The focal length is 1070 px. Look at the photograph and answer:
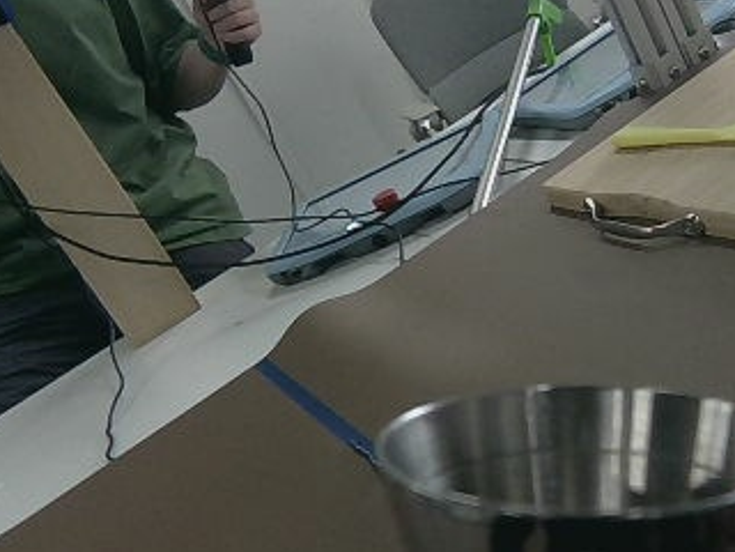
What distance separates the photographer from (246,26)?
1.517 metres

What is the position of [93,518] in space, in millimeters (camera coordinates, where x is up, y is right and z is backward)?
(-145, -162, -666)

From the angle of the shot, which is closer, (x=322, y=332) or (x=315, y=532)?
(x=315, y=532)

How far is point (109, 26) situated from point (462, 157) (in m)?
0.700

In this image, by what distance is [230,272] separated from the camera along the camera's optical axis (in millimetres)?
1418

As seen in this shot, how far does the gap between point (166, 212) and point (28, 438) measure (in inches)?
19.01

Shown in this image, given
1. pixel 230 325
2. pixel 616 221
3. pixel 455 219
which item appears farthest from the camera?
pixel 230 325

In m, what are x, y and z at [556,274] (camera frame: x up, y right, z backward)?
(0.001, 0.112, -0.623)

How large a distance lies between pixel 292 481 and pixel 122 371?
2.432ft

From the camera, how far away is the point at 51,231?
127.9cm

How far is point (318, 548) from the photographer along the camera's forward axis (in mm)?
499

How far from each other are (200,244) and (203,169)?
0.141 metres

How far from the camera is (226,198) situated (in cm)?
168.4

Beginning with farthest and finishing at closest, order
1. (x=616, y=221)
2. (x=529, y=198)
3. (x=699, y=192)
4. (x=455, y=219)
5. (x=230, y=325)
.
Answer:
1. (x=230, y=325)
2. (x=455, y=219)
3. (x=529, y=198)
4. (x=616, y=221)
5. (x=699, y=192)

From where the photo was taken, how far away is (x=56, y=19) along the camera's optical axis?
1.603 metres

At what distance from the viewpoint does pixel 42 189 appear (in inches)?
49.86

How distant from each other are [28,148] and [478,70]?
1.367 metres

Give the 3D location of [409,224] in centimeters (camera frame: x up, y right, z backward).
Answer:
(5.6, 4.6, -115.6)

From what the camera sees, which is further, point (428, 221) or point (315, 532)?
point (428, 221)

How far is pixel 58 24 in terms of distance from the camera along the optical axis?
1.605 metres

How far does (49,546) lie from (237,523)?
162mm

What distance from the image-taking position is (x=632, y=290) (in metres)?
0.551

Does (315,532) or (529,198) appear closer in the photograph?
(315,532)
